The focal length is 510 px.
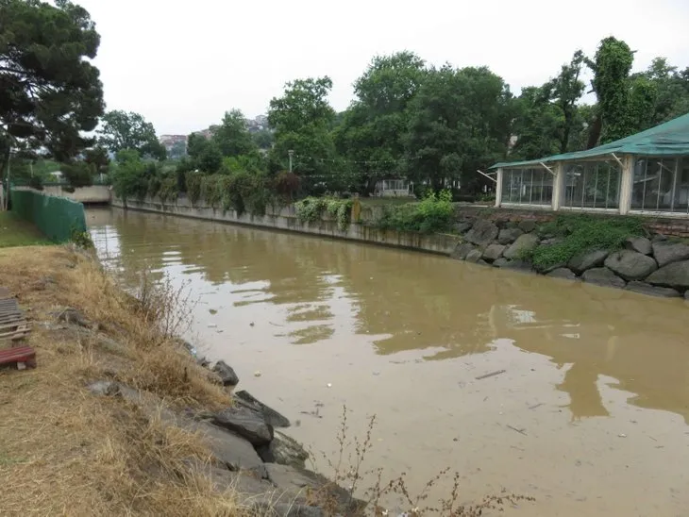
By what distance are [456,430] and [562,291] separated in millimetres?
10458

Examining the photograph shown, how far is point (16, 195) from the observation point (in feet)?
101

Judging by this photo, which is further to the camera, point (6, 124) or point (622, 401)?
point (6, 124)

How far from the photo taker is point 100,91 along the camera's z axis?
2395 cm

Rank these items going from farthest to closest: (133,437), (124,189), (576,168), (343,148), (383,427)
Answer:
(124,189) → (343,148) → (576,168) → (383,427) → (133,437)

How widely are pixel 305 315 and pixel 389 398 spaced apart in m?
5.21

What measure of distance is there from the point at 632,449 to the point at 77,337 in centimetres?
701

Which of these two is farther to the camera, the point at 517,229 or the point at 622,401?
the point at 517,229

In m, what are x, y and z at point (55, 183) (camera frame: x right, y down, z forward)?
(-31.77, -8.24, 56.34)

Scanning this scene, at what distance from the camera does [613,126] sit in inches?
1082

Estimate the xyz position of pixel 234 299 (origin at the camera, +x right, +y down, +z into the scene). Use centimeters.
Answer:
(-306, 114, 1430)

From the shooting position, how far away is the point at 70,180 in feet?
86.6

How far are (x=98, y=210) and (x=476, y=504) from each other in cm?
6005

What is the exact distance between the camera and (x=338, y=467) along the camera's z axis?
5.58 m

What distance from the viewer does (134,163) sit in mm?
56156

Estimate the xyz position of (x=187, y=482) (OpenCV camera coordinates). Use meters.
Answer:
(-1.14, 1.62, 3.72)

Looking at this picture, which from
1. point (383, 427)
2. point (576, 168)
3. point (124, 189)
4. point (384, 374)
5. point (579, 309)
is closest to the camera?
point (383, 427)

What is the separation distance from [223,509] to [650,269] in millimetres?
15997

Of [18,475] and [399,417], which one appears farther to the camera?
[399,417]

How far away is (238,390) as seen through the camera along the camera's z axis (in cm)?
790

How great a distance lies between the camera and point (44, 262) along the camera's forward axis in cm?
1251

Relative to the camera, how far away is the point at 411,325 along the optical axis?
11.7m

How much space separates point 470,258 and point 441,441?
15548mm
